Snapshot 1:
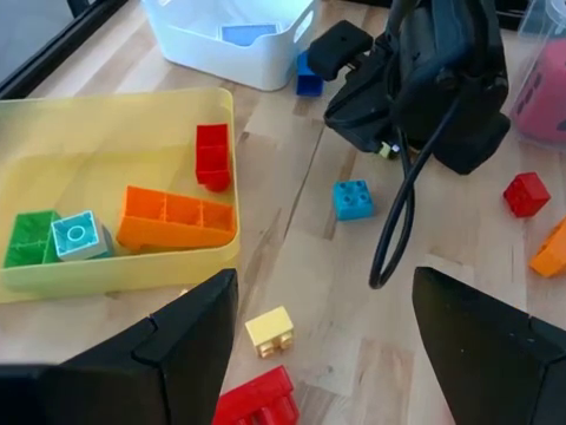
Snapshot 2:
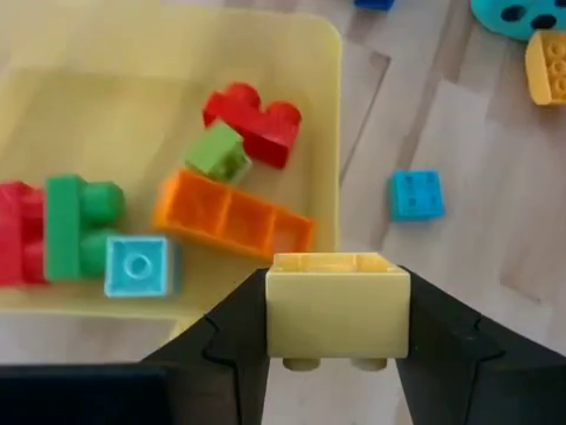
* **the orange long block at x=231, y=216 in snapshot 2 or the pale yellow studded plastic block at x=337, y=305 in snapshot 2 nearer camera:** The pale yellow studded plastic block.
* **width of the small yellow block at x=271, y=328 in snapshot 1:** 3.3 centimetres.
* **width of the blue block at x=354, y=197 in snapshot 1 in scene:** 3.7 centimetres.
